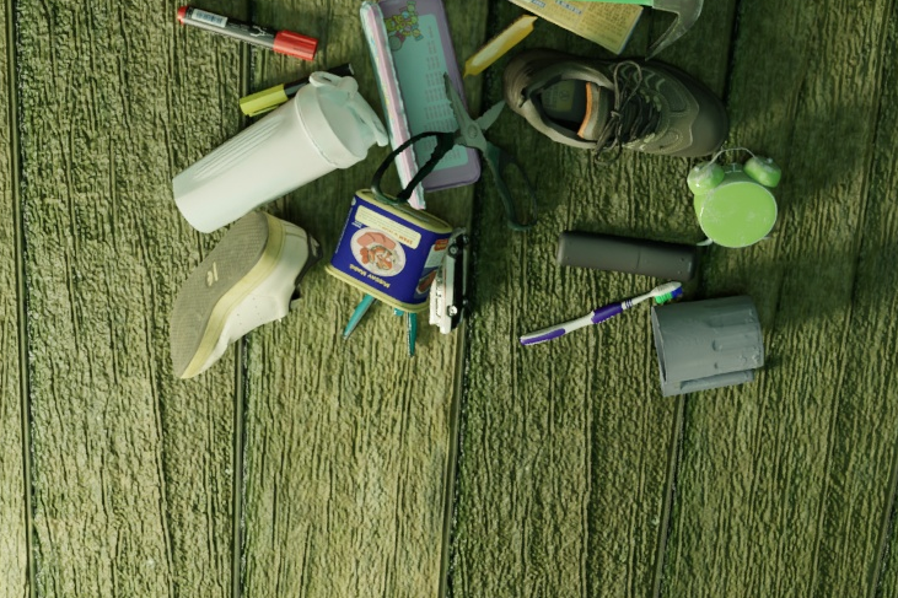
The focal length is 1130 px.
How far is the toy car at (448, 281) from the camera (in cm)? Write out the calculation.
Edge pixels: (453, 232), (448, 334)
Real size parallel to the image plane ≈ 11.1 cm
Apparent size = √((453 − 448)² + (334 − 232)²) = 102 px
Depth = focal length × real size ÷ apparent size = 1130 × 11.1 ÷ 102 = 123.0 cm
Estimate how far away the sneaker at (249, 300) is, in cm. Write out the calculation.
Edge pixels: (304, 229), (175, 375)
Real size parallel to the image plane ≈ 21.1 cm
Apparent size = √((304 − 175)² + (375 − 229)²) = 195 px
Depth = focal length × real size ÷ apparent size = 1130 × 21.1 ÷ 195 = 122.3 cm
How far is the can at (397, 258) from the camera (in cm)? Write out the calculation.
Edge pixels: (342, 227), (440, 266)
Real size parallel to the image plane ≈ 11.1 cm
Apparent size = √((440 − 342)² + (266 − 227)²) = 105 px
Depth = focal length × real size ÷ apparent size = 1130 × 11.1 ÷ 105 = 119.5 cm
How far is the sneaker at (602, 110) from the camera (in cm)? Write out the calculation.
Edge pixels: (504, 95), (729, 118)
Real size parallel to the image plane ≈ 22.2 cm
Apparent size = √((729 − 504)² + (118 − 95)²) = 226 px
Depth = focal length × real size ÷ apparent size = 1130 × 22.2 ÷ 226 = 111.0 cm
